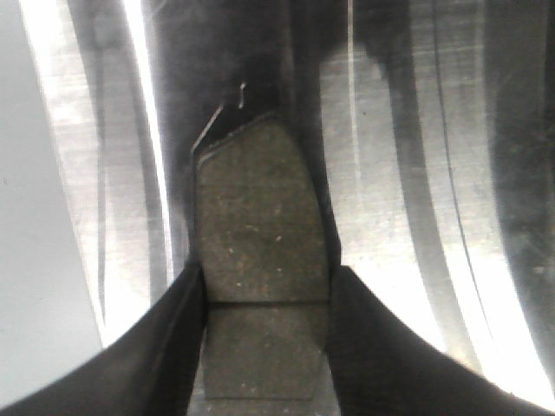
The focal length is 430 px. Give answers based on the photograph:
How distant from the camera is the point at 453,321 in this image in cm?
13.9

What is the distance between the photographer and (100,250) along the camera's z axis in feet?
0.433

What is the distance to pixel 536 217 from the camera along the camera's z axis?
5.10 inches

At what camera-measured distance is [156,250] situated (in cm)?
13.1

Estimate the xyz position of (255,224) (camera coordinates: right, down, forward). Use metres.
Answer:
(-0.003, 0.009, 0.113)

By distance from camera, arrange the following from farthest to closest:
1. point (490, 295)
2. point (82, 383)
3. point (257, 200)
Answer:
1. point (490, 295)
2. point (257, 200)
3. point (82, 383)

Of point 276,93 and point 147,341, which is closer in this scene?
point 147,341

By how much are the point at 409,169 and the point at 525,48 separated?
0.141 feet

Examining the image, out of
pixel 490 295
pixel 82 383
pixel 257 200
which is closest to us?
pixel 82 383

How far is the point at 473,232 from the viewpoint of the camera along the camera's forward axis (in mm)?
130

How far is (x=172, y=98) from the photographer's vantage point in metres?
0.118

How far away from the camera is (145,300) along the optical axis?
136 millimetres

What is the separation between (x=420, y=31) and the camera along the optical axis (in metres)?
0.112

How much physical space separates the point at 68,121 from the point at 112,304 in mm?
59

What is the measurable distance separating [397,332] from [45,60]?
0.362ft

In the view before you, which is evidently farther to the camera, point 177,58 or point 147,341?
point 177,58

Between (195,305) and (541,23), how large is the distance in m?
0.115

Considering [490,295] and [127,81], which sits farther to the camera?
[490,295]

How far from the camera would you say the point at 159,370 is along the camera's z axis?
2.75 inches

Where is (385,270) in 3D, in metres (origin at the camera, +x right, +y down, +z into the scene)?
(0.037, 0.025, 0.133)

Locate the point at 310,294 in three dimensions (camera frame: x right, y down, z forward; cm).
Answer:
(1.1, 2.8, 11.5)
